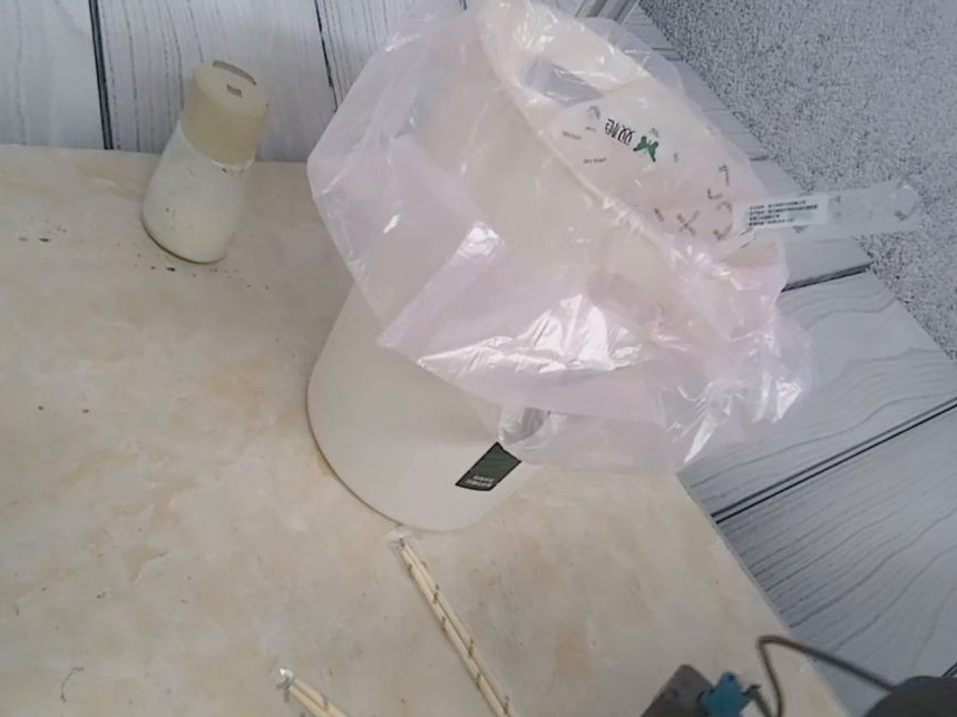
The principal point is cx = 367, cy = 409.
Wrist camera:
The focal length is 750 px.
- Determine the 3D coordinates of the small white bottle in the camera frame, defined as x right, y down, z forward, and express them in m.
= (-0.128, -0.165, 0.478)
